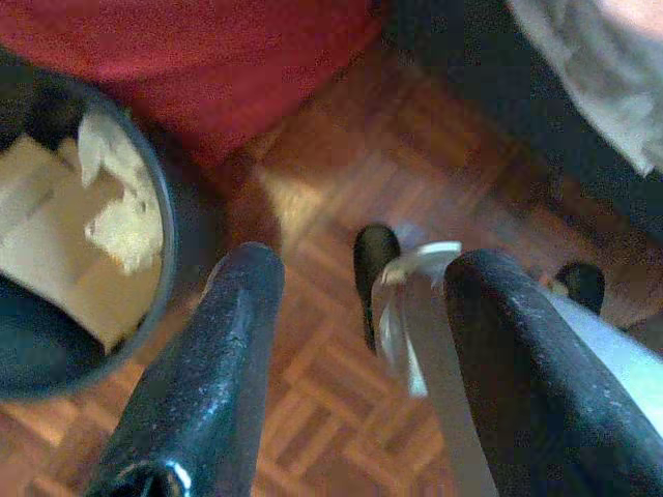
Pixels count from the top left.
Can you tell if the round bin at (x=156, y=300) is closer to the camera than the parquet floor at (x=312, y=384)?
yes
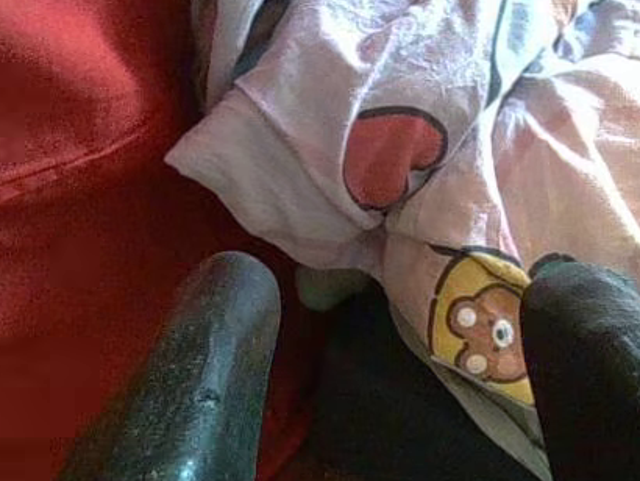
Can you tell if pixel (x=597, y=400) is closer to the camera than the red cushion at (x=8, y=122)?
yes
